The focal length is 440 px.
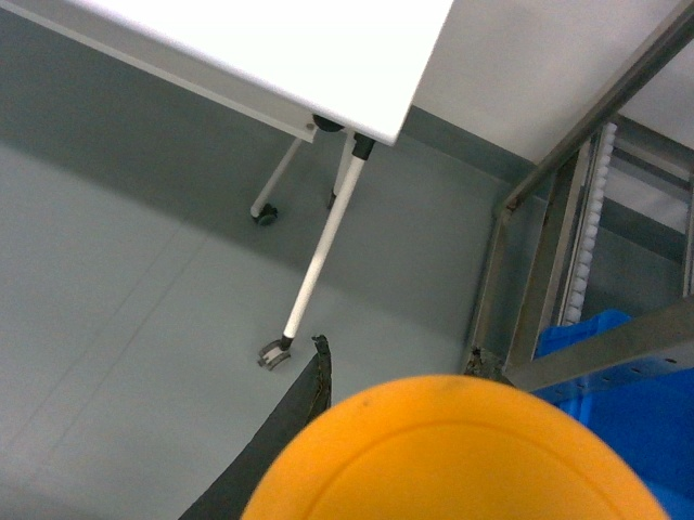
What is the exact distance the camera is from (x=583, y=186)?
1.054 metres

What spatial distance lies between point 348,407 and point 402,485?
0.051 feet

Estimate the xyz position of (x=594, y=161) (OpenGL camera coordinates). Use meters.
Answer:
(0.594, 0.264, -1.073)

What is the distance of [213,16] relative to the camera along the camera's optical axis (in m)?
0.380

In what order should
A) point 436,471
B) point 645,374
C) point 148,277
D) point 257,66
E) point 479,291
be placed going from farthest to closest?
1. point 479,291
2. point 148,277
3. point 645,374
4. point 257,66
5. point 436,471

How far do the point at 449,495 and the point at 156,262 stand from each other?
108.7 cm

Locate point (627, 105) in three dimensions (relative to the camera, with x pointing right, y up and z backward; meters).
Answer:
(0.690, 0.413, -1.095)

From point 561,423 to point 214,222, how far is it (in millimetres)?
1120

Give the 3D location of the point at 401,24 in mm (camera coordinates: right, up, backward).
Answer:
(48, 248, -440)

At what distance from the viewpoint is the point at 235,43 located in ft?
1.224

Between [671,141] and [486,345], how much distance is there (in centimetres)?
71.7

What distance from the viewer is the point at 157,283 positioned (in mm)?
1014

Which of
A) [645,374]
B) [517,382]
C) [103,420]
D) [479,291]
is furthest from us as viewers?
[479,291]

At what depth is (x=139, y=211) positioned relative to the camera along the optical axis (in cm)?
107.5

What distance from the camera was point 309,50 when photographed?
15.40 inches

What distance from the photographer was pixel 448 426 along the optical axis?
6.9cm

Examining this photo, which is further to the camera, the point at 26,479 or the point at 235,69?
the point at 26,479

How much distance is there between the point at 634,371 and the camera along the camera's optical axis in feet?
1.777

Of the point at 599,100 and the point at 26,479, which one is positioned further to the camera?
the point at 599,100

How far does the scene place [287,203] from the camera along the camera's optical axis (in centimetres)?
118.9

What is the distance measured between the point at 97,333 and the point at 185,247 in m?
0.272

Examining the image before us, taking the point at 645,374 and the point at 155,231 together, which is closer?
the point at 645,374

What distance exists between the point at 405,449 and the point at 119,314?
1.049 meters
